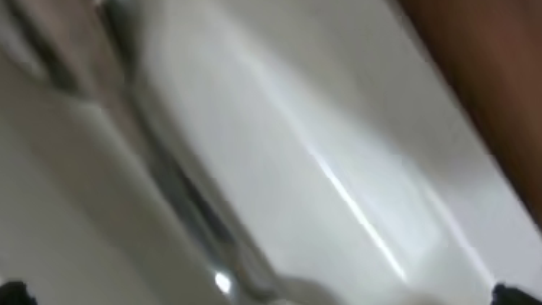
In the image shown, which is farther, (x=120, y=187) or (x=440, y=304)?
(x=440, y=304)

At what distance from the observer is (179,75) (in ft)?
0.519

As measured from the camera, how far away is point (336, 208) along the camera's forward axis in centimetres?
16.7

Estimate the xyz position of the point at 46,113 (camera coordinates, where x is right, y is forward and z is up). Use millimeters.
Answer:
(-73, 150, 13)

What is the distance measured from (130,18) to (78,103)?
3.3cm

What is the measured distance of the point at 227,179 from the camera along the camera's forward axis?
165 millimetres

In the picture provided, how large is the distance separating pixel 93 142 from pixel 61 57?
29mm

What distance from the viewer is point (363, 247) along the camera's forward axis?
17.0cm

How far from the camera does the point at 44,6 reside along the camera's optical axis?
144 mm

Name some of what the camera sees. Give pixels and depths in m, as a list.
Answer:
- spoon (75,36): 0.147 m

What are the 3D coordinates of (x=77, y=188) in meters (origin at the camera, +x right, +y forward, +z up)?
(-0.064, 0.154, -0.012)

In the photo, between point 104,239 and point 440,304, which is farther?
point 440,304

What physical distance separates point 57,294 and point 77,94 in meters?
0.064

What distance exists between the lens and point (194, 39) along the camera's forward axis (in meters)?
0.155

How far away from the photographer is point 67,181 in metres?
0.153

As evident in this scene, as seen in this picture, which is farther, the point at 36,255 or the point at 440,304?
the point at 440,304

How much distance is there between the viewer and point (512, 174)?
0.188 meters

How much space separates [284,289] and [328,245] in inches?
0.89
